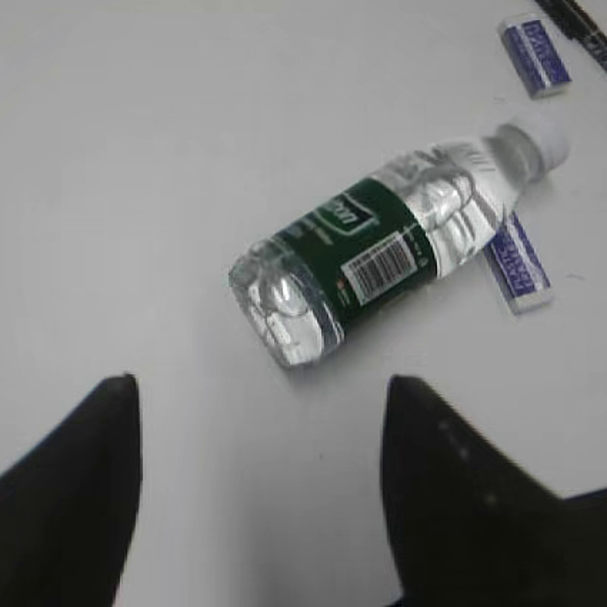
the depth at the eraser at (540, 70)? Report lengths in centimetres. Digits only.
38.5
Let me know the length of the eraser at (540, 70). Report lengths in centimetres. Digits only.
5.0
